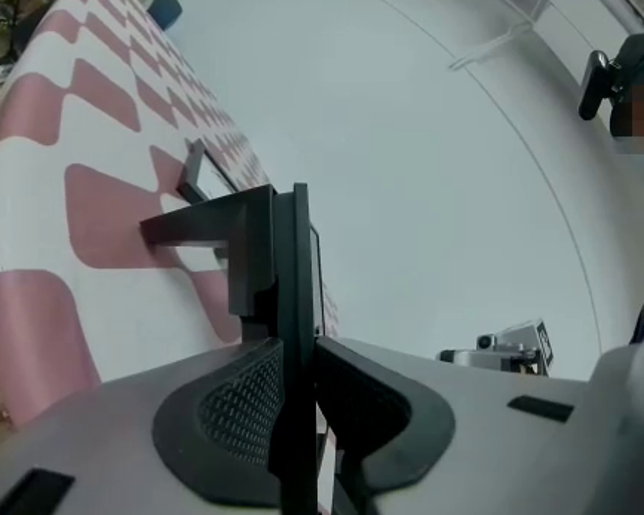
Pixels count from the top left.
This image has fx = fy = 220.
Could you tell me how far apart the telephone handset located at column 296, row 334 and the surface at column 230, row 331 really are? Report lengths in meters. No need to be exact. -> about 0.10 m
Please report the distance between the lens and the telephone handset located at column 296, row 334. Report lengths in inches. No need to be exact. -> about 4 in
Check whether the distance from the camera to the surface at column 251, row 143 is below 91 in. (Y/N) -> Y
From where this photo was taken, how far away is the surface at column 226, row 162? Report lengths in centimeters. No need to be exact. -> about 42 cm
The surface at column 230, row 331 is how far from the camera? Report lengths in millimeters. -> about 175 mm
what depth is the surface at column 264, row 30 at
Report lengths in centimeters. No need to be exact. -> about 104 cm
